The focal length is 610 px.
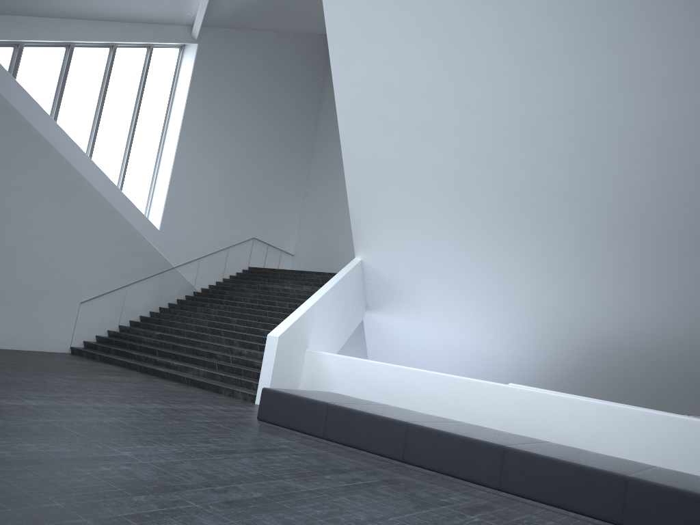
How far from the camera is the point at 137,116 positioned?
56.2 ft

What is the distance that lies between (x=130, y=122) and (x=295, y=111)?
8.83m

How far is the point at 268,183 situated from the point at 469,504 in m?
18.7

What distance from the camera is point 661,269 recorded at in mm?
10361

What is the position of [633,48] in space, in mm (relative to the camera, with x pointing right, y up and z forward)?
(3913, 2959, 8371)

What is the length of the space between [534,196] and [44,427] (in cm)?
876

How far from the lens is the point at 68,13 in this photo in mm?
13820

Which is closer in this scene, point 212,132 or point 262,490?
point 262,490

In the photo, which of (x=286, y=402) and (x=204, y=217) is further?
(x=204, y=217)

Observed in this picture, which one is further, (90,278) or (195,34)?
(195,34)

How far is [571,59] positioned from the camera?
908 centimetres

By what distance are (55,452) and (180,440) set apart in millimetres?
1571

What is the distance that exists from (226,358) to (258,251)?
396 inches

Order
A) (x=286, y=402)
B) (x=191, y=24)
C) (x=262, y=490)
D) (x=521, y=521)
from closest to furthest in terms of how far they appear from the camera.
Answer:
1. (x=262, y=490)
2. (x=521, y=521)
3. (x=286, y=402)
4. (x=191, y=24)

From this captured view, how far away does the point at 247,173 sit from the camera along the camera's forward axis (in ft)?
71.3

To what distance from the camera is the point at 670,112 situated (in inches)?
338

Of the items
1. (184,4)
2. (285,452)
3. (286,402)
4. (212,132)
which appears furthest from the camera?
(212,132)

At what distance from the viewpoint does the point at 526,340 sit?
14.1 m

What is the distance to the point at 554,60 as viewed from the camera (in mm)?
9268

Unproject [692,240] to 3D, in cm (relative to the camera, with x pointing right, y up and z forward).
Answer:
(543, 34, 962)

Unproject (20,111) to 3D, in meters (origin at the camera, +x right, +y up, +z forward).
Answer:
(-7.16, 3.27, 13.17)

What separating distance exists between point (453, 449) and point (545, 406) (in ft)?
12.6

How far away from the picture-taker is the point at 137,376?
12329 mm
